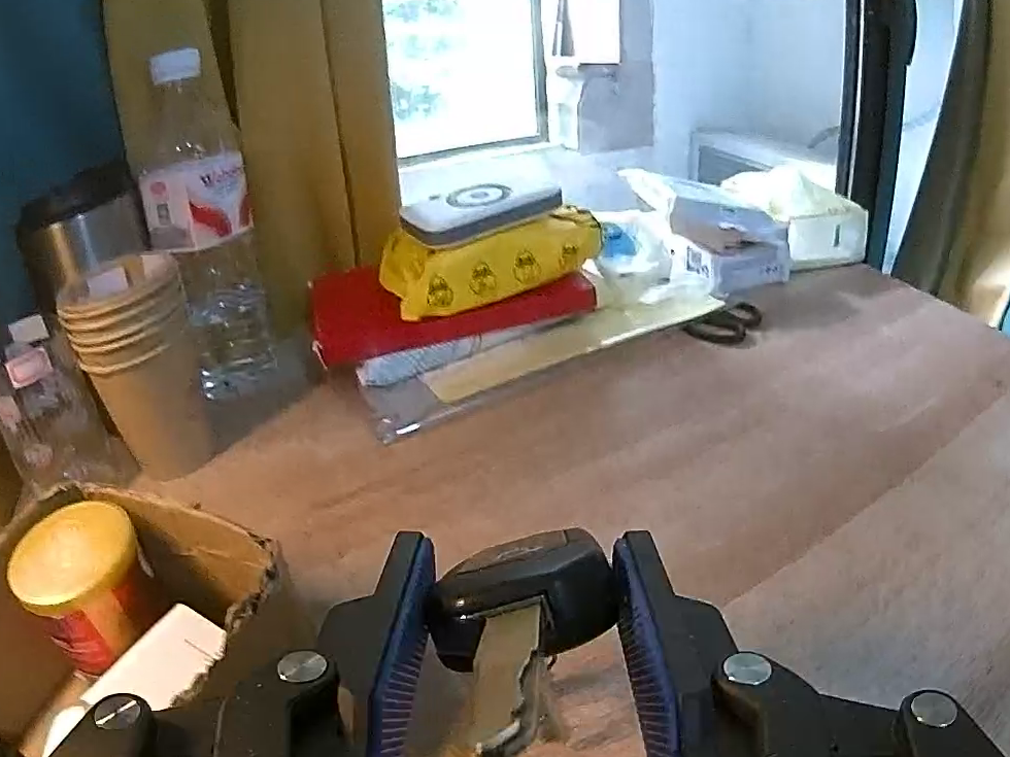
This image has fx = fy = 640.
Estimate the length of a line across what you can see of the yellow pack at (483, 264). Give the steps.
True span ≈ 14.4 cm
Opposite edges: (379, 278), (599, 249)
Apparent span = √((599 − 379)² + (278 − 249)²) = 222 px
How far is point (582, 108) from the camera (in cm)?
207.5
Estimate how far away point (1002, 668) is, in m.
0.18
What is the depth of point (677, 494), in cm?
29.0
